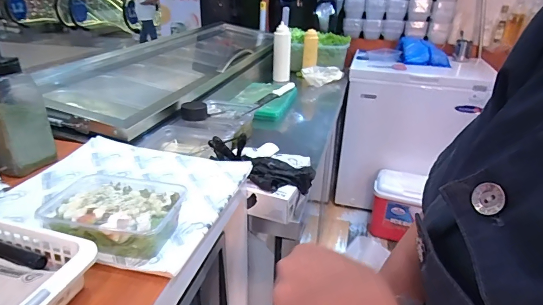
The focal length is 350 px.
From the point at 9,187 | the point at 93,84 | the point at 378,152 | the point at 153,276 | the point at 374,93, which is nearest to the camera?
the point at 153,276

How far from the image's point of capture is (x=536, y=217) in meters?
0.155

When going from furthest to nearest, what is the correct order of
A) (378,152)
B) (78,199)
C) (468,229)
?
(378,152) > (78,199) > (468,229)

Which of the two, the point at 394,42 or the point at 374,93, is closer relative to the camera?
the point at 374,93

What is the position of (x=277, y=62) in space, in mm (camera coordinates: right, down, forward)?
(27, -418, 1642)

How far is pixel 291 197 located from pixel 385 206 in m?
1.133

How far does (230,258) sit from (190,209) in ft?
0.877

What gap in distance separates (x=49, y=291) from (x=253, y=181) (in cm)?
41.6

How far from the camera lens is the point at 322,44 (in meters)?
1.664

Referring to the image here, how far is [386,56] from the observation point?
1806 millimetres

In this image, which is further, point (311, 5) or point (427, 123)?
point (311, 5)

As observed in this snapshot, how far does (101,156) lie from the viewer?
687 mm

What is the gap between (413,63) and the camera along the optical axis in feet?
5.728

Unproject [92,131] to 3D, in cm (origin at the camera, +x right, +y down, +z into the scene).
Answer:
(-39.5, -4.5, 77.6)

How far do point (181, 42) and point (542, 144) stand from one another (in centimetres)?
154.2

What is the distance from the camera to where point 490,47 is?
6.238 feet

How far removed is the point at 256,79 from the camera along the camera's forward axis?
1596 mm

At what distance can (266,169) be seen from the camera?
2.399 feet

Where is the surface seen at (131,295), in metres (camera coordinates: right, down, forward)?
(-0.163, 0.167, 0.412)

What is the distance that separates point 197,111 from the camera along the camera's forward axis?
0.929 meters

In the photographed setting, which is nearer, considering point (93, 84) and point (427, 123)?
point (93, 84)

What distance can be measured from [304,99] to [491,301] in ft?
4.719

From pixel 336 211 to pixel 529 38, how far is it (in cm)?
174.0
